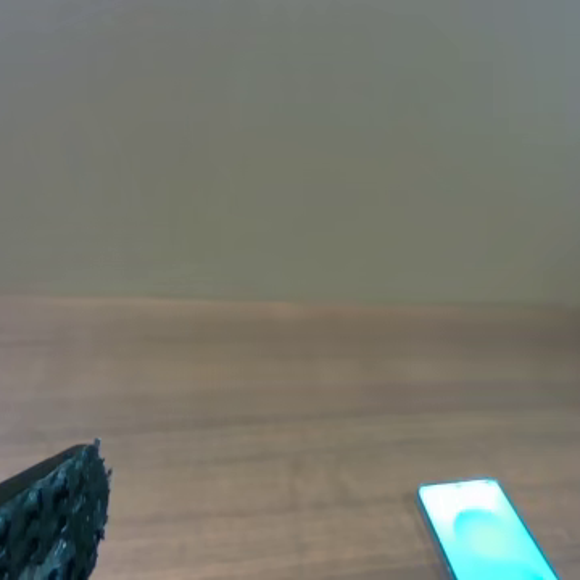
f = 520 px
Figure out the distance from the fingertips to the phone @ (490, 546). 12.0 inches in a straight line.
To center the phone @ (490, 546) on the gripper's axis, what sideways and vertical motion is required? It's 3.5 inches to the right and 9.3 inches down in the gripper's frame.
